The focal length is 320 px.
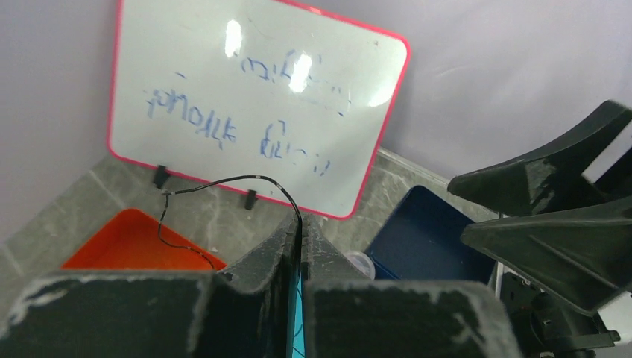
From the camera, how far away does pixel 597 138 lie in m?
0.21

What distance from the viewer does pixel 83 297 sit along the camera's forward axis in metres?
0.03

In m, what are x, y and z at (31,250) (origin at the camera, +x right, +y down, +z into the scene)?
(-0.401, 0.098, 0.450)

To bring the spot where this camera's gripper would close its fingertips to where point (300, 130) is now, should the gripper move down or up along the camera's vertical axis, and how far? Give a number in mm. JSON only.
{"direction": "up", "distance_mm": 95}

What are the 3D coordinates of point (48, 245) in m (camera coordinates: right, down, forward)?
(-0.384, 0.092, 0.458)

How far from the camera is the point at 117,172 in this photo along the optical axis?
53.9 cm

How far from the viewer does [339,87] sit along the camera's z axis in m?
0.48

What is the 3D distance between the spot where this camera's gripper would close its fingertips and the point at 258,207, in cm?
42.1

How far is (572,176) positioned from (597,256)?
0.238 ft

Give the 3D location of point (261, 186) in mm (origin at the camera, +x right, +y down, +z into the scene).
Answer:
(-87, 8, 530)

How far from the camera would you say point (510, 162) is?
0.762 ft

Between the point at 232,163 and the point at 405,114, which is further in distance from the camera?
the point at 405,114

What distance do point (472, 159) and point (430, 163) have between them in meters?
0.09

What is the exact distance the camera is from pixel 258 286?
6.9cm

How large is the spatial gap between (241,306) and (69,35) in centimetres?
51.8

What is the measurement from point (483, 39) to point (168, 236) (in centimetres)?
57.2

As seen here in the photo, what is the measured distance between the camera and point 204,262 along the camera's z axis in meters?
0.49

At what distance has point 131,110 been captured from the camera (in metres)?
0.50

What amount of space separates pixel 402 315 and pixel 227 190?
1.826ft

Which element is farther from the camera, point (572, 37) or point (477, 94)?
point (477, 94)

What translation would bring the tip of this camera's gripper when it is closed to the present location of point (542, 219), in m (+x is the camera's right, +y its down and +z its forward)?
(0.133, 0.004, 0.029)

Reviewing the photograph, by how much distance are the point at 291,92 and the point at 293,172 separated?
12.6 cm

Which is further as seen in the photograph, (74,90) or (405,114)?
(405,114)

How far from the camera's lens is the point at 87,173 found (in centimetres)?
52.7

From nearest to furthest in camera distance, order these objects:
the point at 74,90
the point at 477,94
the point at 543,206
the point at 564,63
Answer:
1. the point at 543,206
2. the point at 74,90
3. the point at 564,63
4. the point at 477,94

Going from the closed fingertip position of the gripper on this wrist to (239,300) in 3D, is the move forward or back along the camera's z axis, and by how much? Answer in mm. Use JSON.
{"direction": "back", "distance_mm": 108}

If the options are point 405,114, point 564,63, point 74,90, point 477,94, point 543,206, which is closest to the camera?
point 543,206
